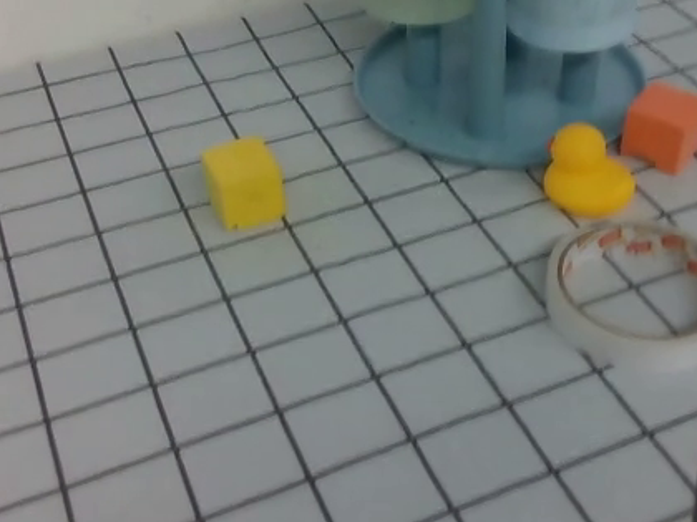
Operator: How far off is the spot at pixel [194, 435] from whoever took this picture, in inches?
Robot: 17.9 inches
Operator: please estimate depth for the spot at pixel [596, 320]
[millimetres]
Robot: 470 millimetres
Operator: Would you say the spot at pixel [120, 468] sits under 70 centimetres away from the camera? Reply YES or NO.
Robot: YES
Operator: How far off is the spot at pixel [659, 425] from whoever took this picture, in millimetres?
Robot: 446 millimetres
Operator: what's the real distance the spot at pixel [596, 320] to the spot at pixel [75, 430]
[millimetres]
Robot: 241 millimetres
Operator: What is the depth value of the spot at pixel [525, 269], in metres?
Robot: 0.524 metres
